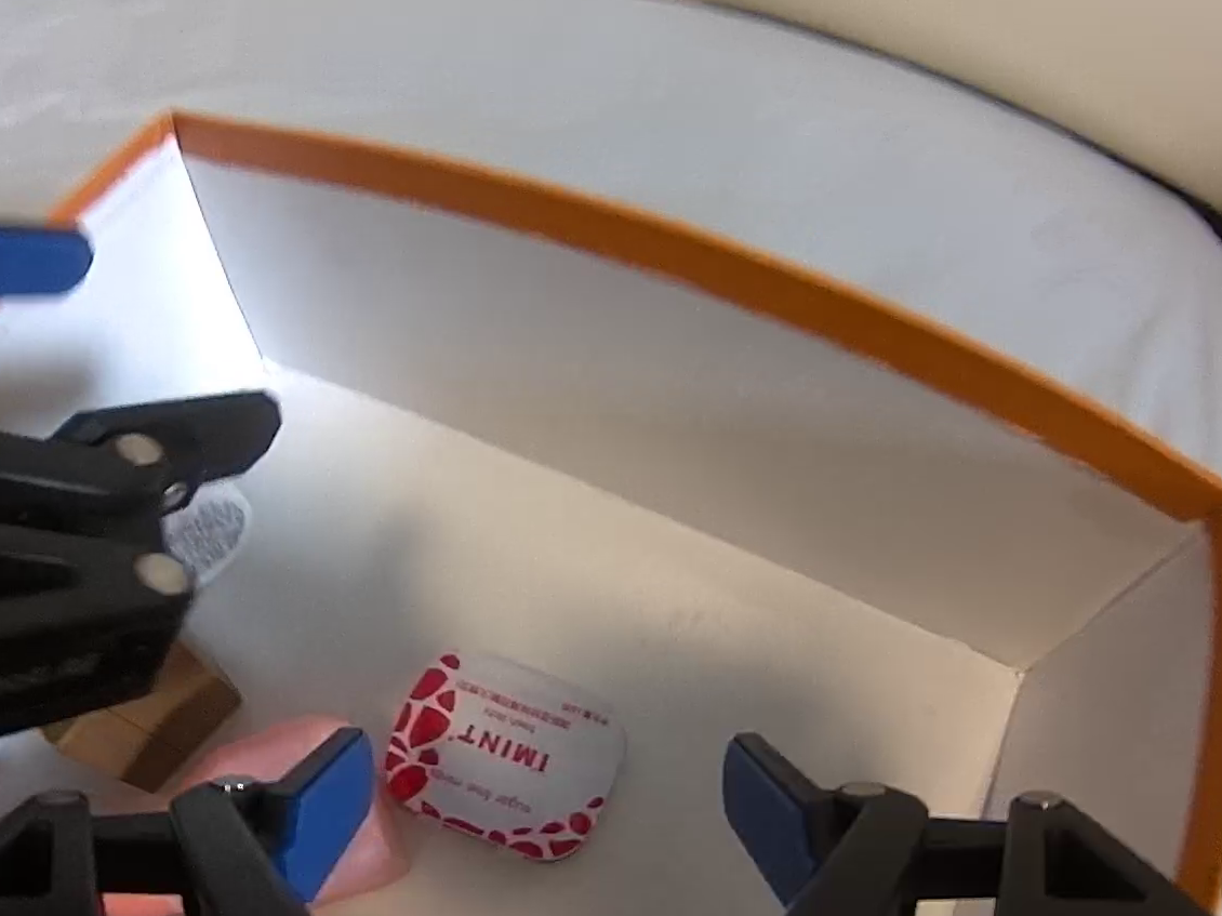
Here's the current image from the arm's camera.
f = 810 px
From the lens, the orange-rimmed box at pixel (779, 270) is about 17.0 centimetres away.
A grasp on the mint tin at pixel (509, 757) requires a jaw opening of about 6.1 centimetres.
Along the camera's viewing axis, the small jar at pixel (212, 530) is 25.4 centimetres out.
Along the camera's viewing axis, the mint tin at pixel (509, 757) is 21.0 centimetres out.
